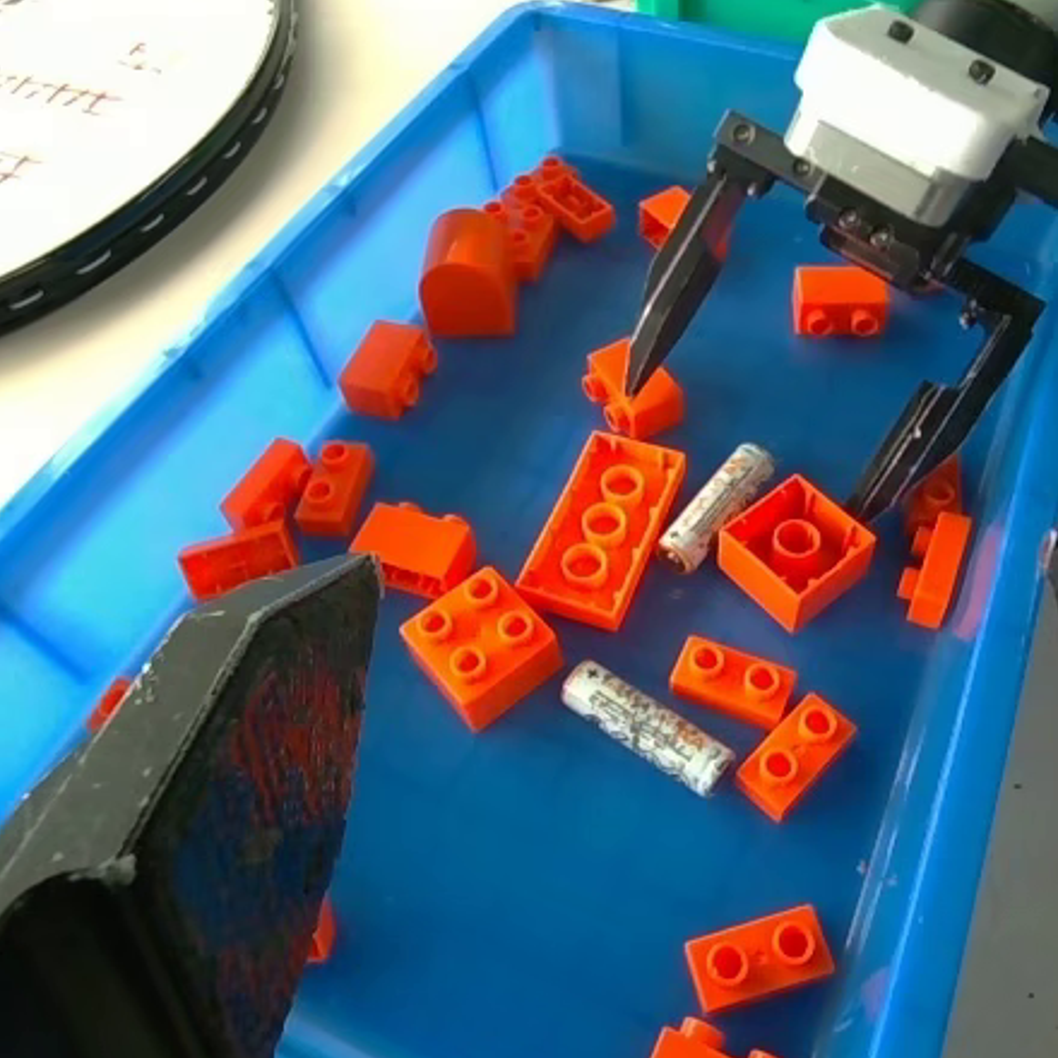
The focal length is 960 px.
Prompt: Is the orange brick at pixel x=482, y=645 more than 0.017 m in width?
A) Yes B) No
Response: A

